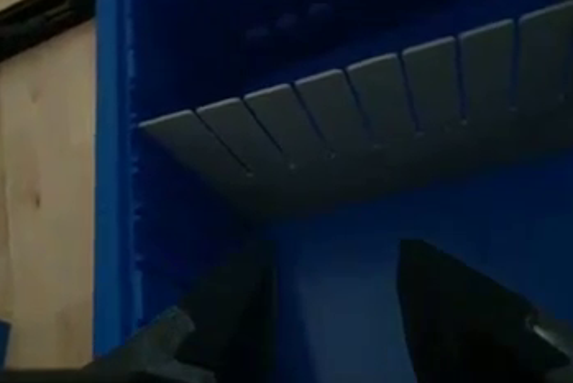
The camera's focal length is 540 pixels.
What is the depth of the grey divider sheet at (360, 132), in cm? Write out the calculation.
True size ≈ 22.3 cm
Opposite edges: (205, 177), (567, 74)
Size in the image = √((567 - 205)² + (177 - 74)²) = 376 px
Depth = focal length · true size / size in the image = 540 · 22.3 / 376 = 32.0 cm
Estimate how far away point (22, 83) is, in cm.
67.8
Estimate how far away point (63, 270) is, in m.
0.535
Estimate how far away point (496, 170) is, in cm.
38.2
